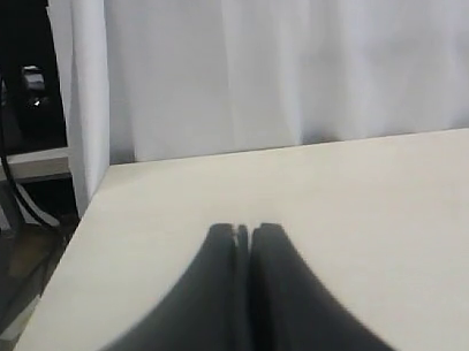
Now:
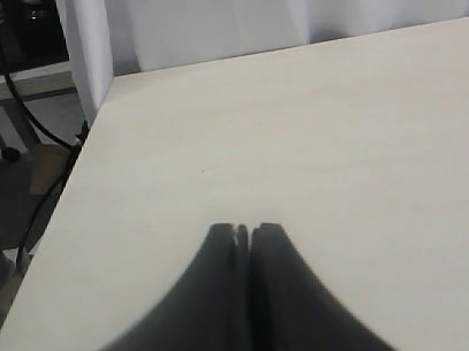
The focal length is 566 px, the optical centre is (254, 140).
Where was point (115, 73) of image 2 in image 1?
[111, 161]
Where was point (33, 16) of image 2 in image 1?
[37, 102]
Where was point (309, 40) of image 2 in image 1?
[301, 142]
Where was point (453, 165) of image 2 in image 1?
[439, 276]
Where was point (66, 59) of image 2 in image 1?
[64, 145]
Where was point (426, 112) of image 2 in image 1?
[413, 220]
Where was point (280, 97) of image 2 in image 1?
[272, 195]
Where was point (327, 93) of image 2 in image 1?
[318, 195]
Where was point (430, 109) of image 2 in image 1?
[417, 218]
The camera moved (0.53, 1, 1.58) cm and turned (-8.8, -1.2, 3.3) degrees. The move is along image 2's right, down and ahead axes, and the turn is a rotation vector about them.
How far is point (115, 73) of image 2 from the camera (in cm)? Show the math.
Match in image 1: (111, 161)
Lens distortion: small
Corrected for the turn = (111, 161) rotated by (8.8, 1.2, -3.3) degrees = (122, 82)
Parallax in y = 82 - 73 = 9 px, too small to triangulate
Estimated depth ≈ 69.0 cm
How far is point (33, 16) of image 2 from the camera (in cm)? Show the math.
Match in image 1: (37, 102)
Lens distortion: small
Corrected for the turn = (37, 102) rotated by (8.8, 1.2, -3.3) degrees = (42, 26)
Parallax in y = 26 - 16 = 10 px
Pixels from centre = 26 - 140 = -114 px
Depth = (focal length * move down - pixels from centre * move ahead) / parallax = (566 * 1 - (-114) * 1.58) / 10 = (566 - (-180.12)) / 10 = 746.12 / 10 = 74.6 cm
